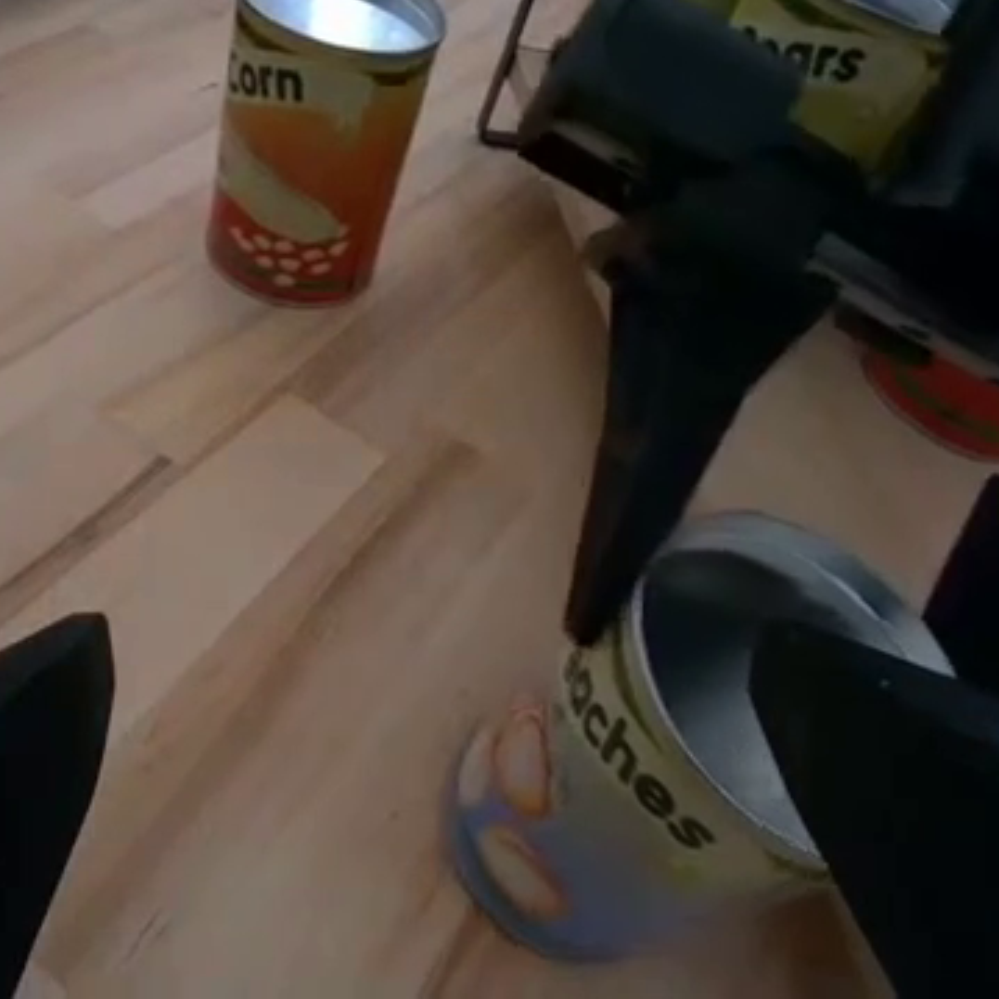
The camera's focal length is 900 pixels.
Prompt: What's the tool-frame vertical offset between the gripper's line and the orange-labelled corn can @ (326, 65), in mm? Roughly is fine.
Response: 88 mm up

Prompt: Which way should I jog the tool to line it up with the orange-labelled corn can @ (326, 65), left or right?
Response: Left

Prompt: How far is it, along the gripper's heading, from the fingertips to the orange-labelled corn can @ (326, 65), in mm? Roughly is fine.
Response: 200 mm

